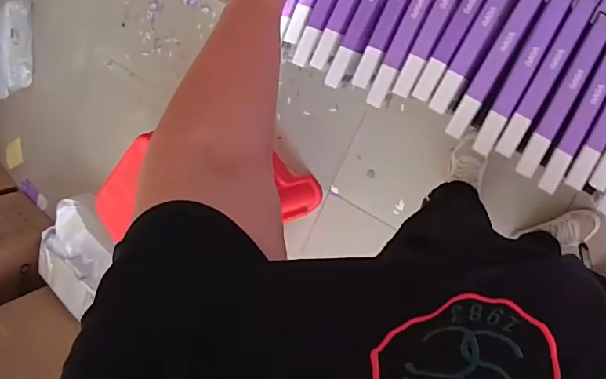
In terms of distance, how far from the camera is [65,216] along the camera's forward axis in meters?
1.709

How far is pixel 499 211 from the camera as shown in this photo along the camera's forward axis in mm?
1181

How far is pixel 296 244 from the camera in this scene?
1447 millimetres

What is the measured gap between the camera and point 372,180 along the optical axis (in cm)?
134.8

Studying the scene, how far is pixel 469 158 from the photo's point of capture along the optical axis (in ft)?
3.845

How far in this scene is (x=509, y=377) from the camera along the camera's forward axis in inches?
6.84

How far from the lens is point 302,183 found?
1400 mm

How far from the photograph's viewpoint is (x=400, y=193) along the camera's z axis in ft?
4.300

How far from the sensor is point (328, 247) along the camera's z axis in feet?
4.625

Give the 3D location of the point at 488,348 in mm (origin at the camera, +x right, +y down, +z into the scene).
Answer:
(77, 68, 189)
